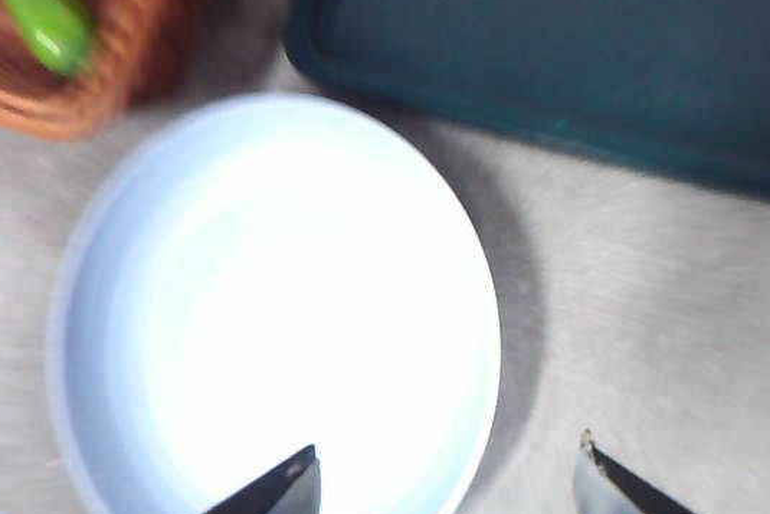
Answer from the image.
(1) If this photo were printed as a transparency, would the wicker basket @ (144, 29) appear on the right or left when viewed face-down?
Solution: right
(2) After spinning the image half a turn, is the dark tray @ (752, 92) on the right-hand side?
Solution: no
